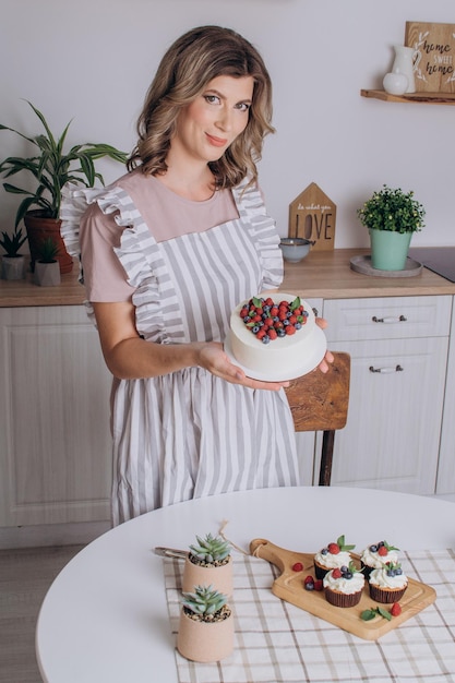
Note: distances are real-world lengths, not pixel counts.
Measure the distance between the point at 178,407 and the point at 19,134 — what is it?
1577 millimetres

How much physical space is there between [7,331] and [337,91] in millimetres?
1467

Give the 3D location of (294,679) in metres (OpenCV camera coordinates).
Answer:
(0.09, 0.47, 1.30)

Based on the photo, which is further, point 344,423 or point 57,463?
point 57,463

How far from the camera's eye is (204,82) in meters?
1.73

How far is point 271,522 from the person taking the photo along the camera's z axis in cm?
171

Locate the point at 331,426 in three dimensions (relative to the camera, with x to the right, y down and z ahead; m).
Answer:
(0.24, 0.20, 2.19)

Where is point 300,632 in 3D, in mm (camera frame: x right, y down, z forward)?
(110, 436, 1394)

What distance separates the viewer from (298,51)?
3.28 m

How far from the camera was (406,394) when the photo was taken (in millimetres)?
3188

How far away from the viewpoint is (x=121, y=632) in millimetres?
1385

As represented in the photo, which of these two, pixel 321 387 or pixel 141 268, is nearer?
pixel 141 268

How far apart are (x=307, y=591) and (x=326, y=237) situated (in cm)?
218

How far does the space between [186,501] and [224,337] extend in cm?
34

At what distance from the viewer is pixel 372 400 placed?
3168mm

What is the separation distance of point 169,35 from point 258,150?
138 centimetres

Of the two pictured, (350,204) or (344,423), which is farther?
(350,204)

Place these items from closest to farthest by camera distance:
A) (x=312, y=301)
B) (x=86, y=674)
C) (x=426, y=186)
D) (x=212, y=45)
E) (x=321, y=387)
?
1. (x=86, y=674)
2. (x=212, y=45)
3. (x=321, y=387)
4. (x=312, y=301)
5. (x=426, y=186)

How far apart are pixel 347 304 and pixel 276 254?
104 centimetres

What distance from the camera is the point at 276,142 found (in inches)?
132

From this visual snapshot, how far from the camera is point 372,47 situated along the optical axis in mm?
3326

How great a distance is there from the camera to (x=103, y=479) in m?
3.07

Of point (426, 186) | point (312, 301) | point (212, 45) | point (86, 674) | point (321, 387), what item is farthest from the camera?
point (426, 186)
